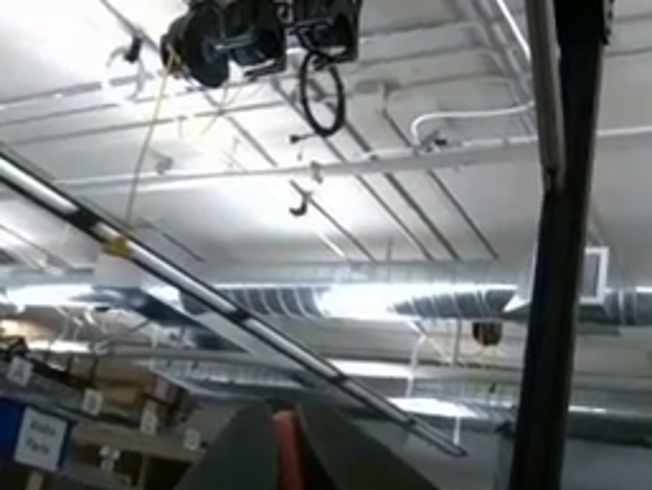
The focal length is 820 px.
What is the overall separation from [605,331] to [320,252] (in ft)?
4.47

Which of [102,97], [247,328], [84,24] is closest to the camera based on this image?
[84,24]

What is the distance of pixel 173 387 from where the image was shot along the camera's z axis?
360.5cm

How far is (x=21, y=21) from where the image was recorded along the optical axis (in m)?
2.99

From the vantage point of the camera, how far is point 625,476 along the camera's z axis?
181.40 inches

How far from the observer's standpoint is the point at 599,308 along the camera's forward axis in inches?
146.83

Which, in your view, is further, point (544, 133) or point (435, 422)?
point (435, 422)

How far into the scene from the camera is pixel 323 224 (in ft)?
13.26

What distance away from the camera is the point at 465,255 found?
13.509 ft

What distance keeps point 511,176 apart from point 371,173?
0.56m

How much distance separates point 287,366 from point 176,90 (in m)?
2.13

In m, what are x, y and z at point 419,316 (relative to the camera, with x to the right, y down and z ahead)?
(0.435, 0.349, 4.090)

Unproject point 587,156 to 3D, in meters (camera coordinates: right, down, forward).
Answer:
(0.239, -0.082, 0.826)

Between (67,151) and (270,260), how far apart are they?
125.6 centimetres

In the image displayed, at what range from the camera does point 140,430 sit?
3.52 metres

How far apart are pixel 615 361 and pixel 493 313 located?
2.711 feet

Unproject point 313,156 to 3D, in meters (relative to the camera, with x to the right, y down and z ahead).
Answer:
(-0.068, -0.370, 3.515)

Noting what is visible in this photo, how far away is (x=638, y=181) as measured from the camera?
3297 millimetres

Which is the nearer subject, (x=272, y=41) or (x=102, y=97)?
(x=272, y=41)

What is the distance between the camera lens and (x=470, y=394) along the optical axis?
15.555 feet

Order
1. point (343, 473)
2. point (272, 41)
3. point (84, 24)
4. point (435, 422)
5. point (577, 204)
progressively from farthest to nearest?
point (435, 422) > point (84, 24) > point (272, 41) > point (577, 204) > point (343, 473)

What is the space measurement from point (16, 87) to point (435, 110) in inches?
67.34

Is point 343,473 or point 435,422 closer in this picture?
point 343,473
